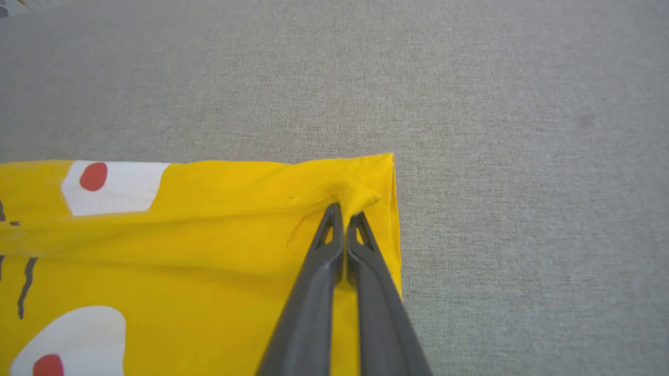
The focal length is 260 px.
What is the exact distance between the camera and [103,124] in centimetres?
19.6

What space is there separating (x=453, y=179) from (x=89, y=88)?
0.303 meters

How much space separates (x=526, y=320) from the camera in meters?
0.125

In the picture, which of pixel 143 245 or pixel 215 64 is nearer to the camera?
pixel 143 245

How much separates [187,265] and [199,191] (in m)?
0.043

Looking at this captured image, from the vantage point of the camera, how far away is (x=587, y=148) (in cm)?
15.6

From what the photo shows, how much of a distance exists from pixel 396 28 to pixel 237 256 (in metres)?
0.209

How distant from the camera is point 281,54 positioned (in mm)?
208

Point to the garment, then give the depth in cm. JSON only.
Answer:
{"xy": [209, 239], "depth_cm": 14.1}

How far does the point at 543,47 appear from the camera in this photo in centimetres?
19.2

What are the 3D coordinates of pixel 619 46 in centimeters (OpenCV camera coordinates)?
(22.6, -11.2, 19.1)

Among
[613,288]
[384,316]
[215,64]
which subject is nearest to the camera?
[384,316]

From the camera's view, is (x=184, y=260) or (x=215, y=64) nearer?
(x=184, y=260)

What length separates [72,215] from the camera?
158 mm

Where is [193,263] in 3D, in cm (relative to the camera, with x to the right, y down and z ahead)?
(-7.6, 4.1, 13.9)

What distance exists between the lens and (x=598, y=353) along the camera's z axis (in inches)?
4.65

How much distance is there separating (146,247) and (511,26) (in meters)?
0.303

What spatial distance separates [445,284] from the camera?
5.25 inches
